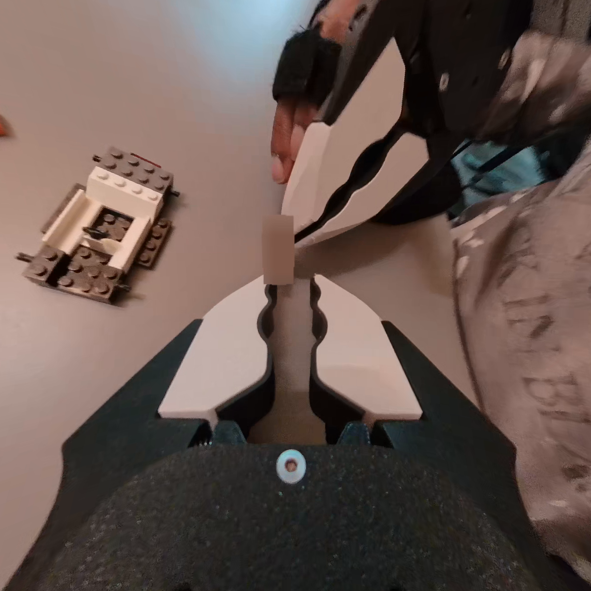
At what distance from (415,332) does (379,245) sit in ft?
0.28

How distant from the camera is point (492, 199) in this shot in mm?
303

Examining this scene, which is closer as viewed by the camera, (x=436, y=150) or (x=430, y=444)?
(x=430, y=444)

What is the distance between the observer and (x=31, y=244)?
119 millimetres

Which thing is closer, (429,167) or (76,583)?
(76,583)

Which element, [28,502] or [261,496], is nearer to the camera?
[261,496]

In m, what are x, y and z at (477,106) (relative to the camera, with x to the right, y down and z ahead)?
(0.098, -0.102, 0.134)

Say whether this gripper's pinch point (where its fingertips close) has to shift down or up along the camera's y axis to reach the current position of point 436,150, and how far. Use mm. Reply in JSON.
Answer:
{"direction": "up", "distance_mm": 74}

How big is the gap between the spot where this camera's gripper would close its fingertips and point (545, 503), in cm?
26.0

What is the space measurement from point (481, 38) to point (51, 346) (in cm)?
24.1

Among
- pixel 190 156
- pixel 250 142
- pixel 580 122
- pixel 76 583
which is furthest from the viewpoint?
pixel 580 122

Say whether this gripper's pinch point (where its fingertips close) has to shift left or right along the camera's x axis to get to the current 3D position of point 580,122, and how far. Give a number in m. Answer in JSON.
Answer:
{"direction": "right", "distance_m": 0.292}

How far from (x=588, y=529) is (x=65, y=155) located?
41.4cm

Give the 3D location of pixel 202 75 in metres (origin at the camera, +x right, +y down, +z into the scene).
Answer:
(-0.074, -0.175, 0.197)

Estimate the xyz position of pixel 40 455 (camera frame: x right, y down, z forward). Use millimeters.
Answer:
(-102, 64, 100)

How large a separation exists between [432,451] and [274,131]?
15.8 cm

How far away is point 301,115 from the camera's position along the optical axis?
124 mm

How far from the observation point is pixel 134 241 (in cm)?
12.7

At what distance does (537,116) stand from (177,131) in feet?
1.17

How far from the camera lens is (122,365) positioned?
120mm

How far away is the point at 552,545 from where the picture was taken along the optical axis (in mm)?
196

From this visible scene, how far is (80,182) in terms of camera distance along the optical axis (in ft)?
0.45

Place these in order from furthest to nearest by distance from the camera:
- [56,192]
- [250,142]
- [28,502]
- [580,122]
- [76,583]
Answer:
[580,122]
[250,142]
[56,192]
[28,502]
[76,583]

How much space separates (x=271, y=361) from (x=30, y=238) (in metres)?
0.14

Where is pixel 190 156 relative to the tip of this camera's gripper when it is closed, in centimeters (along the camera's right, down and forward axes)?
(-7.1, -8.7, 2.8)

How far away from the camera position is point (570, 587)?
0.582ft

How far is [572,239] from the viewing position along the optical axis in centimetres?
18.4
